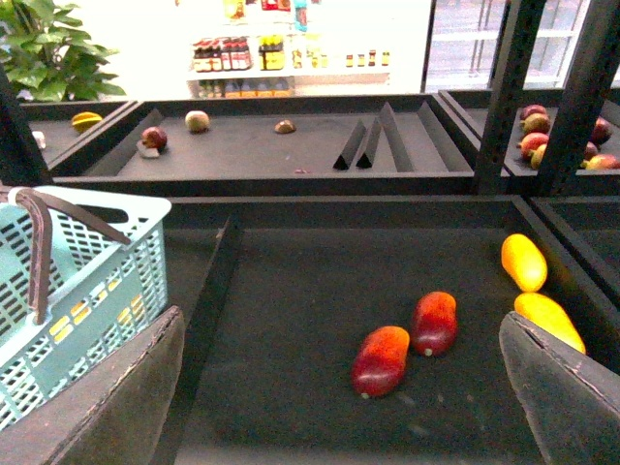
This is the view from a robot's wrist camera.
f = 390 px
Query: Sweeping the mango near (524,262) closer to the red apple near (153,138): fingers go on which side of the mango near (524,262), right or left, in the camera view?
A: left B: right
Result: B
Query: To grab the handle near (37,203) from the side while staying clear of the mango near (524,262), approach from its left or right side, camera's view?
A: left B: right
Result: A
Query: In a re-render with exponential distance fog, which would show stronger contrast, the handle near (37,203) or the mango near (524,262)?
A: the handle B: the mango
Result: A
